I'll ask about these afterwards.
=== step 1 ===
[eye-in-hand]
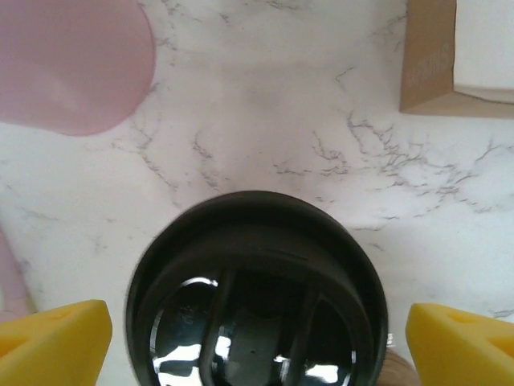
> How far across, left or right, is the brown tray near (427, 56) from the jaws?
9.1 cm to the right
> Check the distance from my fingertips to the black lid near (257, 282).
1.3 cm
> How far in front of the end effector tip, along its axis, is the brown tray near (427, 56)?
11.9 cm
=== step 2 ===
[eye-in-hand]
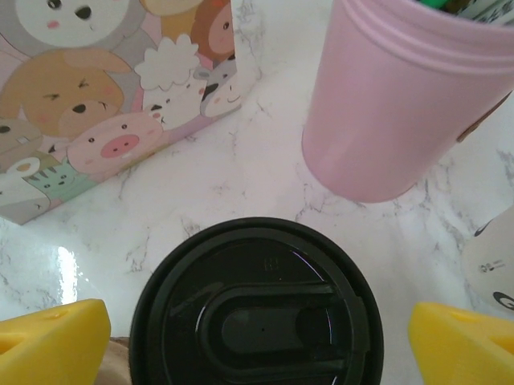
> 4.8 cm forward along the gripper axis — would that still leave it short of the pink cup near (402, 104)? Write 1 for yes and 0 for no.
1
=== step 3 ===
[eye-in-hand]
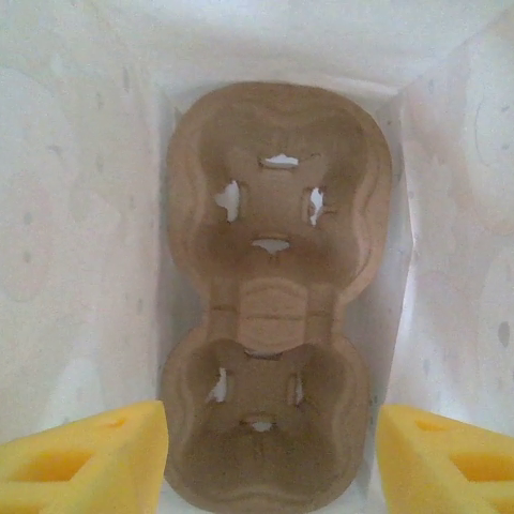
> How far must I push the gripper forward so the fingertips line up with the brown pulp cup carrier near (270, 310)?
10.6 cm
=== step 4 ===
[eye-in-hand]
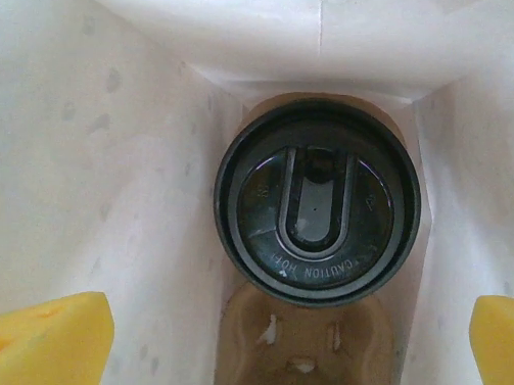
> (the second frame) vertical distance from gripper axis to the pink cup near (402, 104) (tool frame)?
4.4 cm up
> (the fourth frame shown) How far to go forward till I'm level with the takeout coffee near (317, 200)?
6.7 cm
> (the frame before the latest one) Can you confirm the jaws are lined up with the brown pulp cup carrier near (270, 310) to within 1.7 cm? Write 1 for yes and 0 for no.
0
